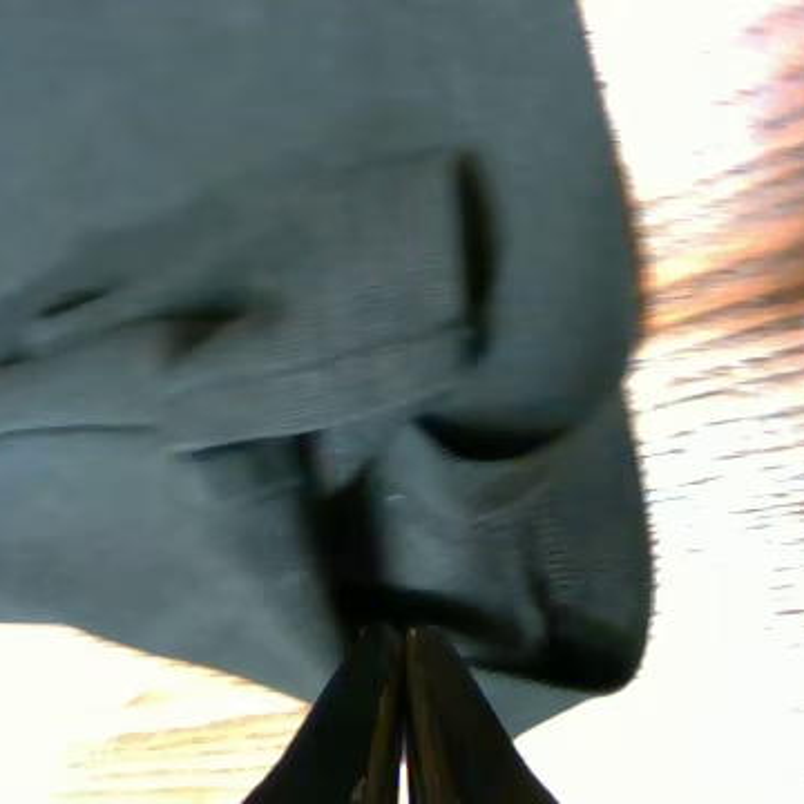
> Find the gripper displacement, left-right and up-down in the camera view, that aligns it with the cloth @ (166,266).
Just 45 mm to the left and 37 mm up.
> Tool tip moves 30 mm along its heading. Still short of the cloth @ (166,266) afterwards? Write 1 for yes and 0 for no.
1
